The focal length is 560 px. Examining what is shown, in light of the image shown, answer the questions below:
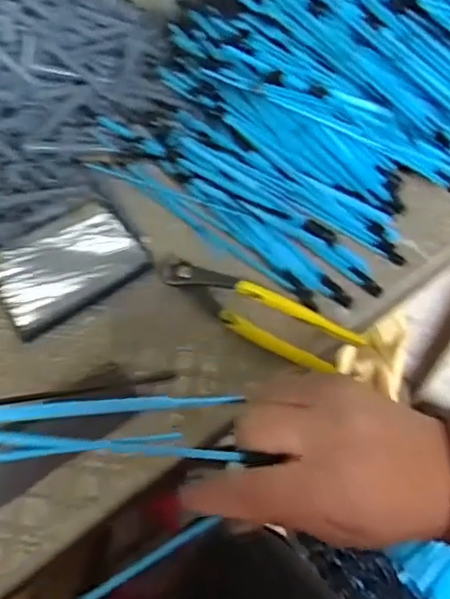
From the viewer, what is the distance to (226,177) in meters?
0.514

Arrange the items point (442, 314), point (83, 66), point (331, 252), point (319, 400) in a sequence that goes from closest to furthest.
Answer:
1. point (319, 400)
2. point (331, 252)
3. point (83, 66)
4. point (442, 314)

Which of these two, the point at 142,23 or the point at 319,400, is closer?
the point at 319,400

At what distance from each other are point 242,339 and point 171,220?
13.8 centimetres

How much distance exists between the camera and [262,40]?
0.520 meters

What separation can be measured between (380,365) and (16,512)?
67.4 centimetres

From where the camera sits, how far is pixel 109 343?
44.4 centimetres

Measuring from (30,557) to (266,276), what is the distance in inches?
10.28

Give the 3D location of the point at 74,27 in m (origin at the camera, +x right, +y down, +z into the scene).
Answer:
(-0.173, -0.311, 0.610)

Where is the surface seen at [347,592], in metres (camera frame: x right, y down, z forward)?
(0.205, 0.493, 1.009)

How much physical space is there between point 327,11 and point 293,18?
0.032 metres

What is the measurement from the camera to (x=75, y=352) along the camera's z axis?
43.5cm

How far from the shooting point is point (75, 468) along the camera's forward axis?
0.399m

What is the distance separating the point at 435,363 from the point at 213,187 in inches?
25.58

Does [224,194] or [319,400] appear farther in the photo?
[224,194]

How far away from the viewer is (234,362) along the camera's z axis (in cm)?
43.0

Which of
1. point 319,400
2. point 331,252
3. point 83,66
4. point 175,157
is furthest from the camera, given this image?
point 83,66

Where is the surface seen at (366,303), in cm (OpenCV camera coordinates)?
(11.5, 0.2, 46.6)

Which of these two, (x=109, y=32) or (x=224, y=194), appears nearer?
(x=224, y=194)

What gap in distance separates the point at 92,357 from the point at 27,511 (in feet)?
0.375

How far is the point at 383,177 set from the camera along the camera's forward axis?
507mm

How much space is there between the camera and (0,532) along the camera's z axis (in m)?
0.370

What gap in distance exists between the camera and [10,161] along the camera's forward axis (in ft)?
1.734
